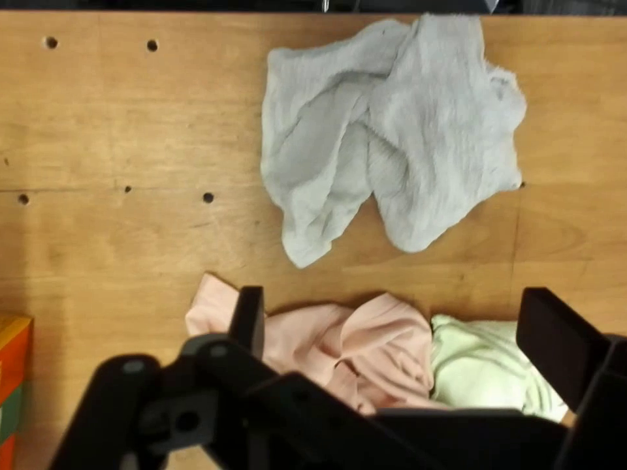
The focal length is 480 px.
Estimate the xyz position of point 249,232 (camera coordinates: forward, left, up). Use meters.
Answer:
(0.436, 0.058, 0.002)

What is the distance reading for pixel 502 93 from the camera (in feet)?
1.233

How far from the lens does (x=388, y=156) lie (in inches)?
15.62

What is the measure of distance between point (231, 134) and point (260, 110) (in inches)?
1.27

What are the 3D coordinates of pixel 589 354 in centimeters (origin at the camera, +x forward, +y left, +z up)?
(12.5, -7.1, -3.1)

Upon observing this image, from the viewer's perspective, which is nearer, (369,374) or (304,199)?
(304,199)

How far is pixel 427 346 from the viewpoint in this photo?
0.446m

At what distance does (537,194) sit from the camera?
452 mm

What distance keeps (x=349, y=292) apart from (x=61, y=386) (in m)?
0.290

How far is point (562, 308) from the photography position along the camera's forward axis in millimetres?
139

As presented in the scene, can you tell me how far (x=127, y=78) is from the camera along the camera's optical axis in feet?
1.293

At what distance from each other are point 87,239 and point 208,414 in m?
0.358

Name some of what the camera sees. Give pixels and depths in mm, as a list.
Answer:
- pale yellow-green shirt (481, 372): 443 mm
- light grey shirt (438, 131): 353 mm
- peach-pink shirt (366, 346): 430 mm

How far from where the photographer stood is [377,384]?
0.430 meters

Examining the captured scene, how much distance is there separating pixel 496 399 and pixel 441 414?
0.391m

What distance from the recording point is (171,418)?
0.361 ft

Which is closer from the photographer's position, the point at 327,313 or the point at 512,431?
the point at 512,431
